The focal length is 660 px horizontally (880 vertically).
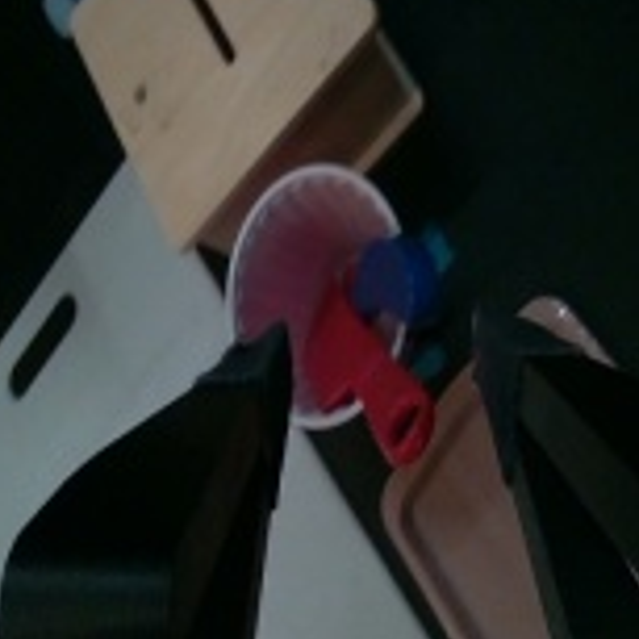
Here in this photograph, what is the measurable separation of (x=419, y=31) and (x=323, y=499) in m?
0.24

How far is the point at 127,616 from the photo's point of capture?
2.84 inches

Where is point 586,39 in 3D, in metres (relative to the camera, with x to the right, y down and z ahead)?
(0.170, -0.133, 0.399)

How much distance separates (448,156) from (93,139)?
27.9cm

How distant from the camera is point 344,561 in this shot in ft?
1.38

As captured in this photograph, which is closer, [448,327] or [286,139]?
[286,139]

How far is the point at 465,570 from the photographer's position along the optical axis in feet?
1.31

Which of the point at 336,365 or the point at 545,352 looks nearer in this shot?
the point at 545,352

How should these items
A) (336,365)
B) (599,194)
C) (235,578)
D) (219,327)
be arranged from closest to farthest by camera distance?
1. (235,578)
2. (336,365)
3. (599,194)
4. (219,327)

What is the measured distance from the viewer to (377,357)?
30.4 centimetres

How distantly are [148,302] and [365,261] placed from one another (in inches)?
7.92

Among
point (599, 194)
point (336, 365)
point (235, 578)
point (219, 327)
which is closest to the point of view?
point (235, 578)

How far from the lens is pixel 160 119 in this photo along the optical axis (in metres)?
0.38

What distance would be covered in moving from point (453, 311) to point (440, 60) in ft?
0.42

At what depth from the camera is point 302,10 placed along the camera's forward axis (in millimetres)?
347

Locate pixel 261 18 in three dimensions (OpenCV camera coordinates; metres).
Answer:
(-0.032, -0.124, 0.356)

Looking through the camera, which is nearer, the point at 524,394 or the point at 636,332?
the point at 524,394

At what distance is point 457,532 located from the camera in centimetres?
40.2

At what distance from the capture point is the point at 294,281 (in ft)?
1.30

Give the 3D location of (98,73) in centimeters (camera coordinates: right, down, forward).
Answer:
(-13.4, -11.2, 39.6)

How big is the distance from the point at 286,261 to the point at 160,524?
310 millimetres

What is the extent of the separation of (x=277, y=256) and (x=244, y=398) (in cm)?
27.2

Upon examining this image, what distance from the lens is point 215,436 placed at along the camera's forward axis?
0.319 feet
